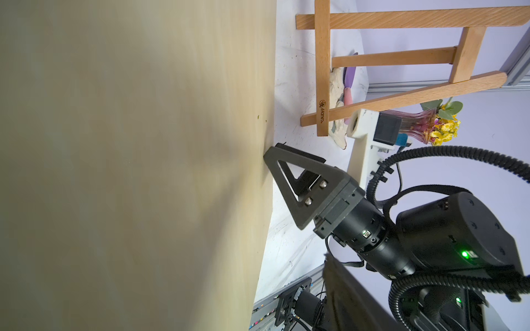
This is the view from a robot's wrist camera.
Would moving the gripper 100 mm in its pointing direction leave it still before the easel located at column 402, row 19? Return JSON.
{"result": true}

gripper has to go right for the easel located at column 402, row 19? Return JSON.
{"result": true}

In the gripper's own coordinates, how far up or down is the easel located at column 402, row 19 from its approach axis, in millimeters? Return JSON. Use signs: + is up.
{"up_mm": 140}

